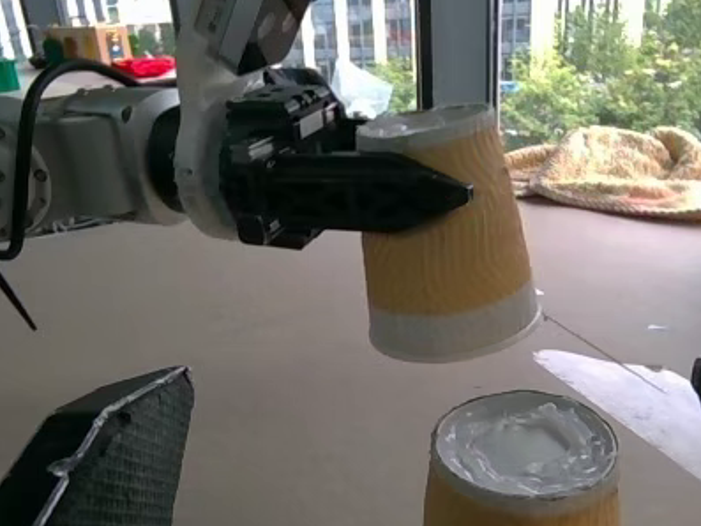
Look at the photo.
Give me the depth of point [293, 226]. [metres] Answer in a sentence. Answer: The distance between the lens and point [293, 226] is 0.276 m.
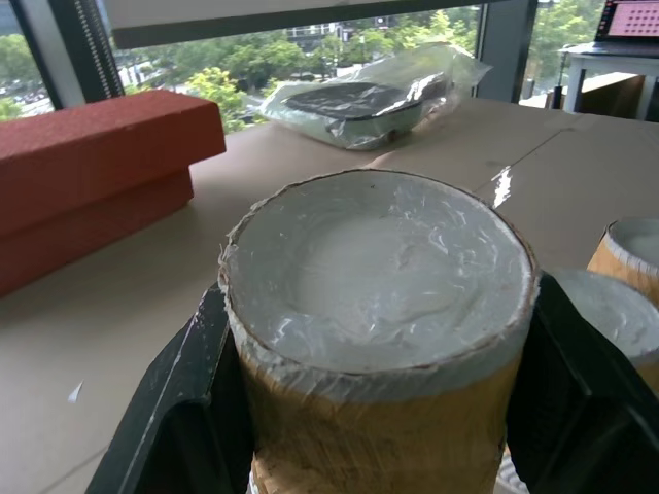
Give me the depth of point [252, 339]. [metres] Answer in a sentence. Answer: The distance between the lens and point [252, 339] is 0.059 m.
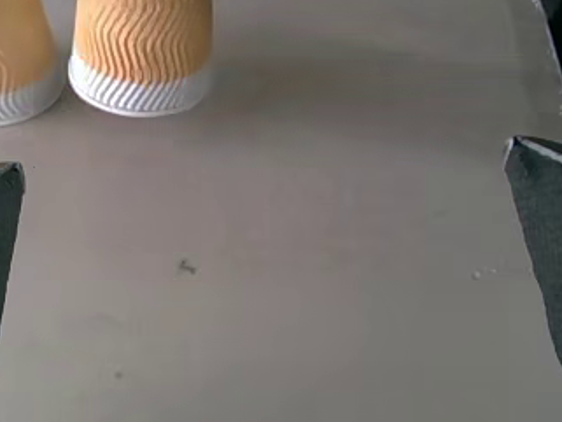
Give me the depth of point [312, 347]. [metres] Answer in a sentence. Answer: The distance between the lens and point [312, 347] is 0.274 m.
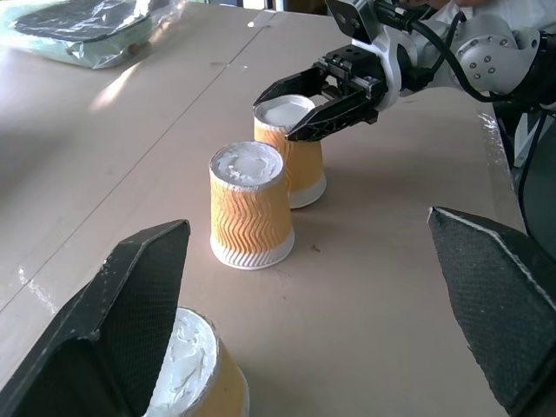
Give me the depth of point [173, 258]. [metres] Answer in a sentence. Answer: The distance between the lens and point [173, 258] is 0.086 m.
